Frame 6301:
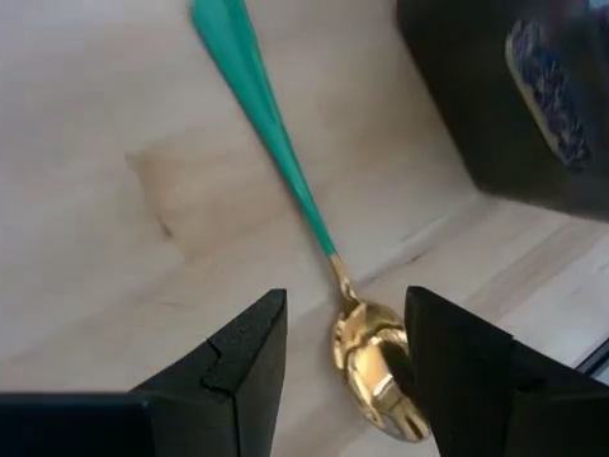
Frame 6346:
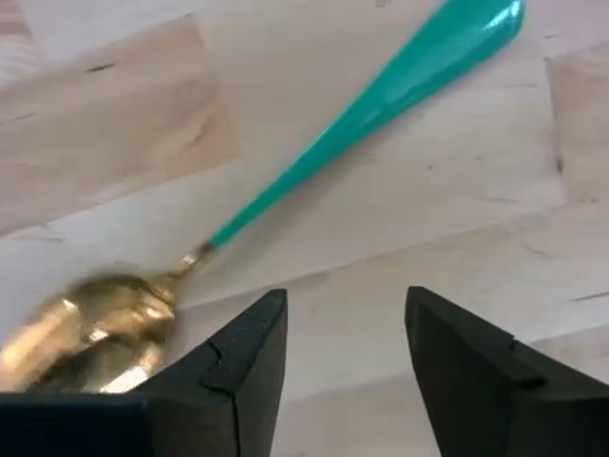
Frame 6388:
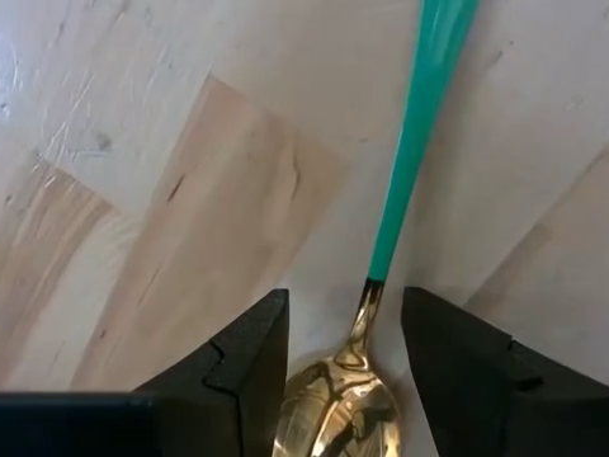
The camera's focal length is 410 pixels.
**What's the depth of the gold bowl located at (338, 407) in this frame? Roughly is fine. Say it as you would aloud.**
Eleven centimetres

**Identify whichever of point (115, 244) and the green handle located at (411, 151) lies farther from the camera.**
Point (115, 244)

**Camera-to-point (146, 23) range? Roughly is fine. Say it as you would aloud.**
Ten centimetres

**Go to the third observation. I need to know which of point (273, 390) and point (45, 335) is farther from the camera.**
Point (45, 335)

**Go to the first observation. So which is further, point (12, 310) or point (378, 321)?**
Point (378, 321)

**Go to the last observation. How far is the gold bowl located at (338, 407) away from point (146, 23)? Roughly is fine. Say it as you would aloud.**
Eleven centimetres

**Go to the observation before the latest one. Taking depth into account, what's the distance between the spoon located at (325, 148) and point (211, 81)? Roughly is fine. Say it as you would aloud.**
Four centimetres

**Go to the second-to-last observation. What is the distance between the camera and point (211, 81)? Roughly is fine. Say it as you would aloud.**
Twelve centimetres

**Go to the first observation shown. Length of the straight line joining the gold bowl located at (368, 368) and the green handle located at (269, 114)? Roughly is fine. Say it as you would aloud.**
Twelve centimetres

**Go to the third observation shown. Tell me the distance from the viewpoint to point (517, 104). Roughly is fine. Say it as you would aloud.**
Nine centimetres

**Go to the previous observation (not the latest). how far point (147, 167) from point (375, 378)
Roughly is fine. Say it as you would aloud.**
Eleven centimetres

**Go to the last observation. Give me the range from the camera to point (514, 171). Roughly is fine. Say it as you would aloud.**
Nine centimetres

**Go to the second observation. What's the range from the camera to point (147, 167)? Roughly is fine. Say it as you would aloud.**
Thirteen centimetres

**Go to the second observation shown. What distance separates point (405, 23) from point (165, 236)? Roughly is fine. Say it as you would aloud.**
Ten centimetres

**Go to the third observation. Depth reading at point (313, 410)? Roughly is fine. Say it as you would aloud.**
Eleven centimetres

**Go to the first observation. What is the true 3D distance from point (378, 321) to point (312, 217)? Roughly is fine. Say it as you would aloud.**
Six centimetres

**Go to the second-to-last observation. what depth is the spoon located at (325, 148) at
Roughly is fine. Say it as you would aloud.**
Twelve centimetres

